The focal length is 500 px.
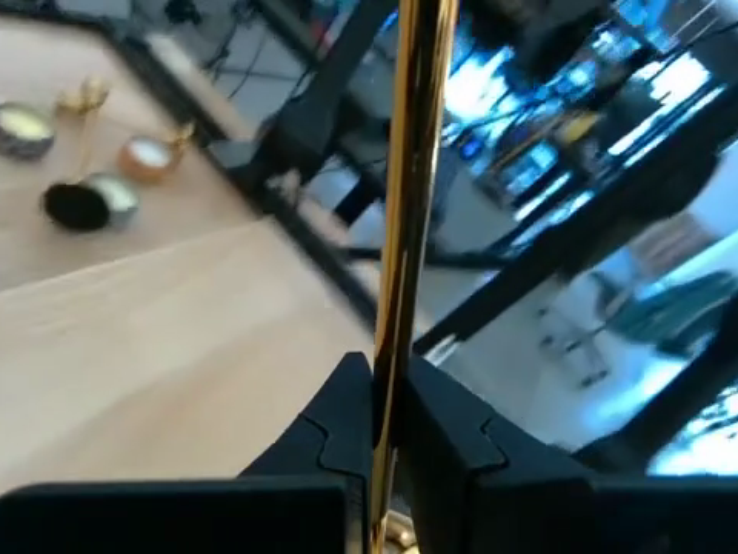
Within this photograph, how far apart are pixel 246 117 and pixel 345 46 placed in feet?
1.14

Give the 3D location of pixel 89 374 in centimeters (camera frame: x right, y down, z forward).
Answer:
(-15.8, 5.5, 26.8)

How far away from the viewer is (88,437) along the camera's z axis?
24.7 cm

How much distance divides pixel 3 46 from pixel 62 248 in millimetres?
340

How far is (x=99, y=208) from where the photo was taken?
1.607ft

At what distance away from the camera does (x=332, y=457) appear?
6.2 cm

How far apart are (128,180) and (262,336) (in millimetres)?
355

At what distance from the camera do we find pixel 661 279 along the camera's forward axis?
371.3 cm

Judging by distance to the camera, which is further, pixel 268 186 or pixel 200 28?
pixel 200 28

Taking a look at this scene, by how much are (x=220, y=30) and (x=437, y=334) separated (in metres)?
2.47

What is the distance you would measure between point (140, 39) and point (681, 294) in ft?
11.09

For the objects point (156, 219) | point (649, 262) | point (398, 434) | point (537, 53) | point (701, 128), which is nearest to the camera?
point (398, 434)

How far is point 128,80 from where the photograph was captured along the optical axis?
745mm

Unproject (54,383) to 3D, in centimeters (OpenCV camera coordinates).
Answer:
(-16.9, 5.7, 25.2)

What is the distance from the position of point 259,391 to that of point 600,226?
0.42 metres

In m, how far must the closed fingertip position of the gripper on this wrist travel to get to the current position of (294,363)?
0.29

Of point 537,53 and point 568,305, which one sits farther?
point 568,305

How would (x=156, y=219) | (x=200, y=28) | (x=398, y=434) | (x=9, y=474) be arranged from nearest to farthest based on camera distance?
(x=398, y=434) < (x=9, y=474) < (x=156, y=219) < (x=200, y=28)

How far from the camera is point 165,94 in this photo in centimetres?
77.5

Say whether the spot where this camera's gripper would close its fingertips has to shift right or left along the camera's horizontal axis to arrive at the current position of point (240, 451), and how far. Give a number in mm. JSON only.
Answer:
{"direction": "left", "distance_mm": 82}

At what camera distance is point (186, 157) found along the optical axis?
2.361 ft

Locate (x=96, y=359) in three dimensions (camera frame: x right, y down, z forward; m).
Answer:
(-0.159, 0.048, 0.277)

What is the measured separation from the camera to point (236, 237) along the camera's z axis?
1.425ft

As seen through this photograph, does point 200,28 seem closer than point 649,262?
Yes

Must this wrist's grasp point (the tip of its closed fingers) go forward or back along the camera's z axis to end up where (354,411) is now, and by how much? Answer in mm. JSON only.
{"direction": "back", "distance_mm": 34}

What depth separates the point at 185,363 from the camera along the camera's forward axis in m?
0.32

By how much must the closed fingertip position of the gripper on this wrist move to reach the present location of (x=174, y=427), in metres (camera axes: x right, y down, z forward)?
(-0.116, 0.069, 0.174)
